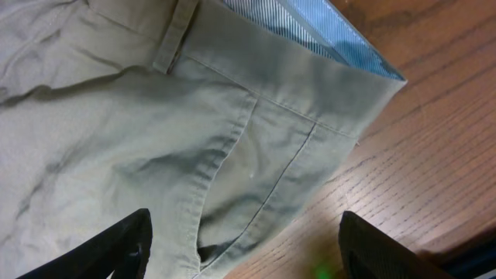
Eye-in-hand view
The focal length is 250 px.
Input: Could you work out how far sideways the hand must move to line up with the waistband at [336, 94]?
Output: Best guess: 0.058 m right.
Input: How far is the waistband at [336, 94] beyond where the jaws currently end, along the gripper axis?
Output: 0.088 m.
Input: Vertically, in the tool's frame, how far is it from the tool tip's line to the waistband at [336, 94]?
Output: Jog 0.030 m up.
